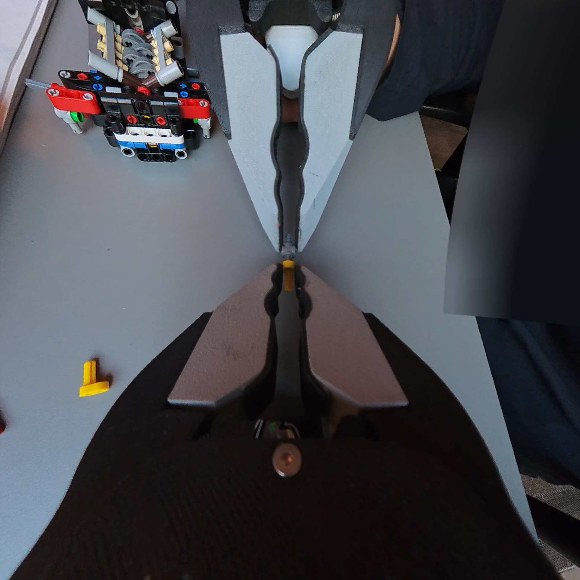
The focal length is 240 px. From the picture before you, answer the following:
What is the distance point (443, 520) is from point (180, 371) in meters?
0.068

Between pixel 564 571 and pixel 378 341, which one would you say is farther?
pixel 564 571

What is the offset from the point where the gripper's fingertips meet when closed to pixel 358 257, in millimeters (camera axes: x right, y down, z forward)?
(52, -9, 32)

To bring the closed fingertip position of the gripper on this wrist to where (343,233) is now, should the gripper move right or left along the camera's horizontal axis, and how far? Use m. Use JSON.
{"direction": "right", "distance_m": 0.041}

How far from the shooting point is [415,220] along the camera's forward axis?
209 mm

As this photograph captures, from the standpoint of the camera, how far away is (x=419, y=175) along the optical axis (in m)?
0.227

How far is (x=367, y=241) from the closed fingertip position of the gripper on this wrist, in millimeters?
76

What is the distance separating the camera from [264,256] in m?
0.167

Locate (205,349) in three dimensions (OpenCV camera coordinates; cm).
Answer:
(-2.8, 1.9, 8.0)

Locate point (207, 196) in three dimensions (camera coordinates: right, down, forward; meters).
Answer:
(-0.058, -0.066, 0.170)

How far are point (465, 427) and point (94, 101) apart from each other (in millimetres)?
230

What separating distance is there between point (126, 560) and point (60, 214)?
0.175 meters

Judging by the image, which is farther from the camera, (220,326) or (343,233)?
(343,233)

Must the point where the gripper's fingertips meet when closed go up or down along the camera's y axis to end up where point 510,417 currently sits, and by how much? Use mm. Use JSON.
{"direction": "down", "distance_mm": 126}

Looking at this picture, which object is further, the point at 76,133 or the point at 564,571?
the point at 564,571

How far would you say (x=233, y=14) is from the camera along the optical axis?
106 millimetres

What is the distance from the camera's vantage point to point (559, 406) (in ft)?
0.599

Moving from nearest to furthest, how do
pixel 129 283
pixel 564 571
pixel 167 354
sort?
pixel 167 354 < pixel 129 283 < pixel 564 571

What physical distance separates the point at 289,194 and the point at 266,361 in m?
0.146

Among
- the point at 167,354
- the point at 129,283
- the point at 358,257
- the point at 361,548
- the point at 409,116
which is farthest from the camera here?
the point at 409,116

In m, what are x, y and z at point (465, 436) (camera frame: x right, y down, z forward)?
(0.042, 0.035, 0.058)

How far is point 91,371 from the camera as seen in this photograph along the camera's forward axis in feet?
0.398

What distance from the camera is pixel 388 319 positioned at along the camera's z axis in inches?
6.85

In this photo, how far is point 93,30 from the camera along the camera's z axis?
0.516 ft

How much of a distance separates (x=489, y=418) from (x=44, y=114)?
0.363m

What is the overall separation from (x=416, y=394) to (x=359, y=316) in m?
0.034

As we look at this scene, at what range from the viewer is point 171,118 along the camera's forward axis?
0.149 m
